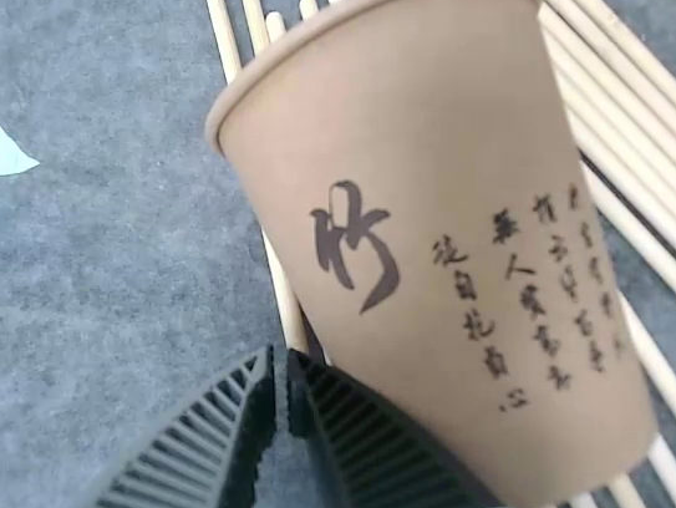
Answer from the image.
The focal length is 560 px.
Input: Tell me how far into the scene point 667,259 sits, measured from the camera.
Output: 15.7 cm
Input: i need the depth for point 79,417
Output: 14.4 cm
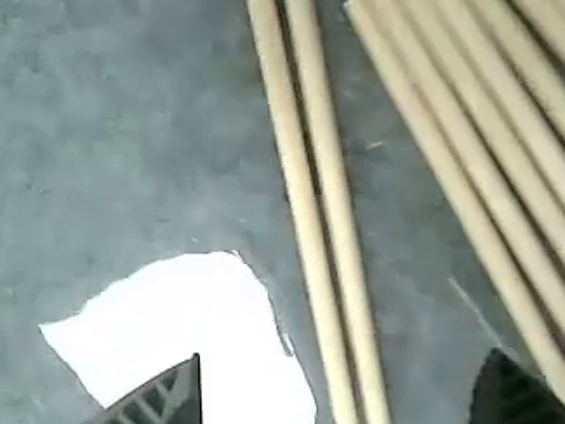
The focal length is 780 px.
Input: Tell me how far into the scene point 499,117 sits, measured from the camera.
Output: 17.6 cm
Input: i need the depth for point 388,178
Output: 18.4 cm
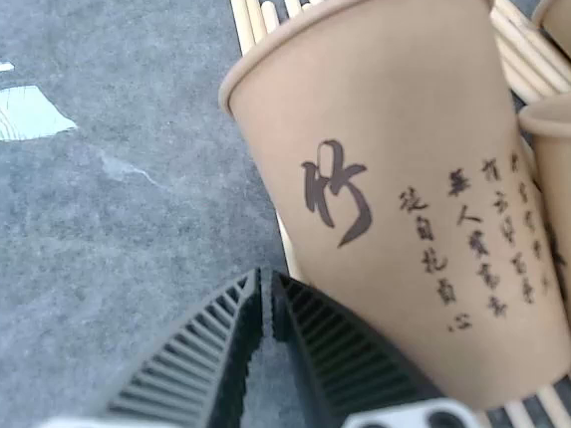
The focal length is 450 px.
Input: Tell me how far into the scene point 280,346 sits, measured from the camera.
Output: 14.7 cm
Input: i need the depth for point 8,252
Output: 15.5 cm
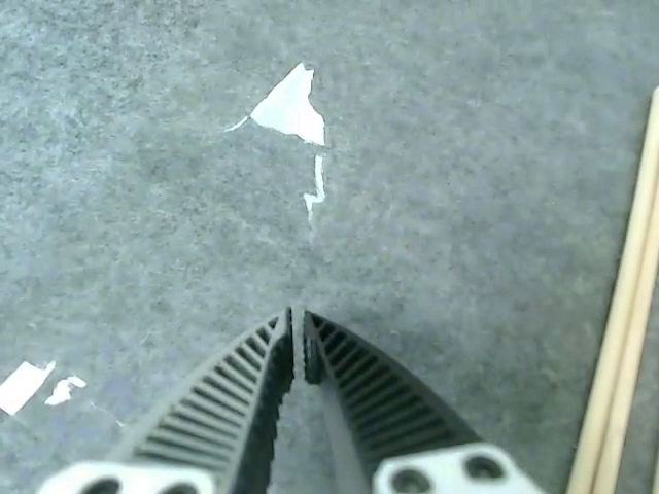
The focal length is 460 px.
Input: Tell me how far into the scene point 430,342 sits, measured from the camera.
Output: 15.2 cm
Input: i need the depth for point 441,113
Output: 17.5 cm
